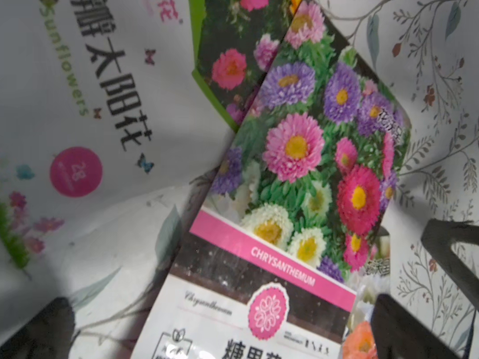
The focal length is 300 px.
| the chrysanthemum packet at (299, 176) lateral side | right |
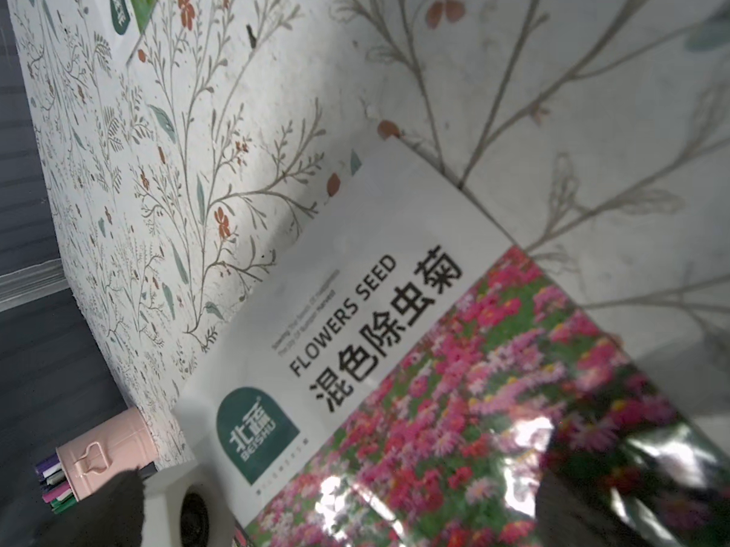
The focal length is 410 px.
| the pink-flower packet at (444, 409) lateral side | right |
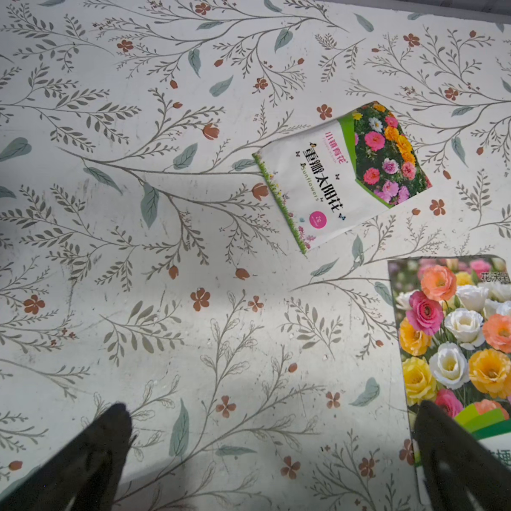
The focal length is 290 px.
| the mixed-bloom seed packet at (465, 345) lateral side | right |
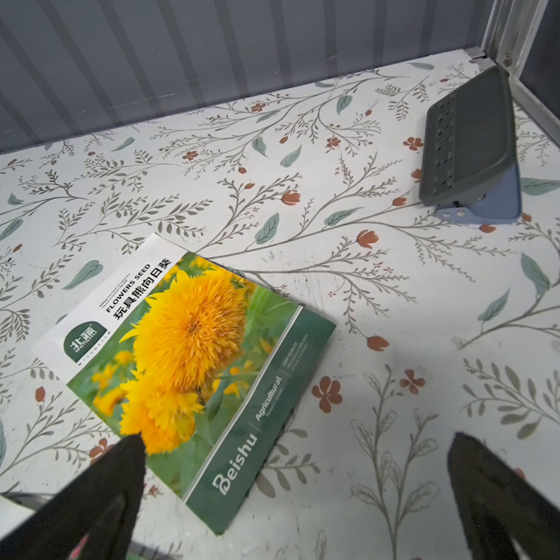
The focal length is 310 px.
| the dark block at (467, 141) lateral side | right |
